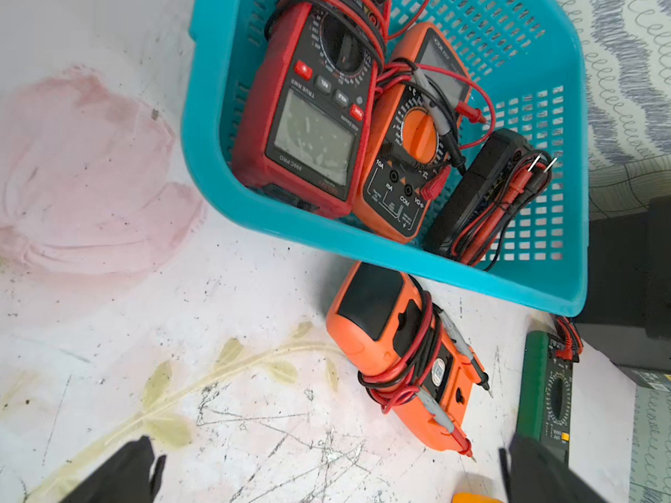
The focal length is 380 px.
Treating the image as a 2D array with row 0 at the bottom, is the orange multimeter at <395, 333> in a lower-numbered row than the orange-and-black multimeter at <402, 155>?
a: yes
b: no

a

Would nudging the orange-and-black multimeter at <402, 155> a little to the left in the camera's view make the gap between the orange-and-black multimeter at <402, 155> and the gripper smaller or larger?
a: larger
b: smaller

b

